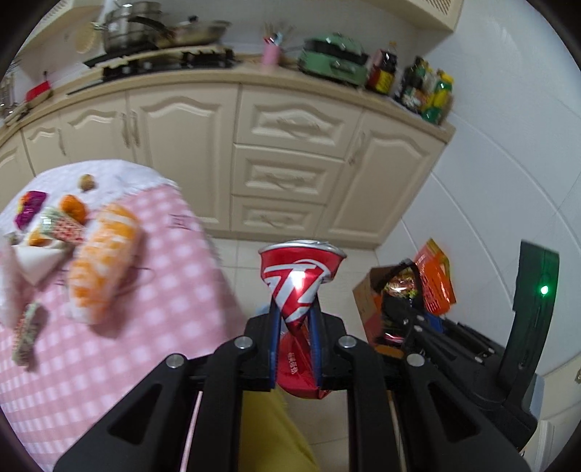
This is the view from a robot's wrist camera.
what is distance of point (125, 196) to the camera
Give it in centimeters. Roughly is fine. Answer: 22 cm or so.
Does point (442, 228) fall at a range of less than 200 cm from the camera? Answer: Yep
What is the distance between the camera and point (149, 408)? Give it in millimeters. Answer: I'd say 45 mm.
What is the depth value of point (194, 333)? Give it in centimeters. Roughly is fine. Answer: The depth is 15 cm.
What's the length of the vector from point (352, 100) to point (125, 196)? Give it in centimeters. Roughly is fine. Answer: That's roughly 69 cm.
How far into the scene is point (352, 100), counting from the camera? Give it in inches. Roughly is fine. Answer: Roughly 24 in from the viewpoint.
